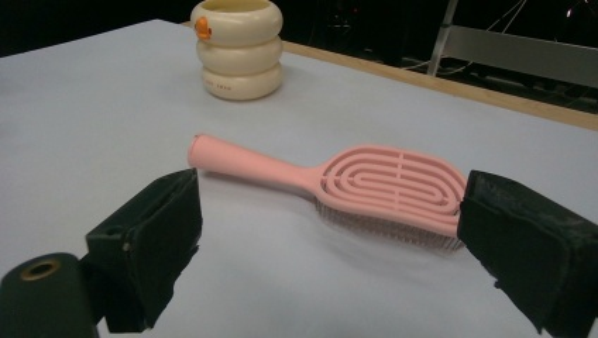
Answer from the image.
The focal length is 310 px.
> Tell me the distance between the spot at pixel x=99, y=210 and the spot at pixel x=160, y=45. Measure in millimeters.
Roughly 382 mm in a straight line.
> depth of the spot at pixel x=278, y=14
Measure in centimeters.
The camera is 34.1 cm from the spot at pixel x=278, y=14.
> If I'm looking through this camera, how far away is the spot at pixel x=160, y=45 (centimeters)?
It's 51.9 cm away.
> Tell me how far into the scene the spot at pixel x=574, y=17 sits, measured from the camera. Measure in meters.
I'd estimate 1.349 m.
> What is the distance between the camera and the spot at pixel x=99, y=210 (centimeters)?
Its depth is about 23.5 cm.
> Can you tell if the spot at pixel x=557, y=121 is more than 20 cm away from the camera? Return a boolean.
true
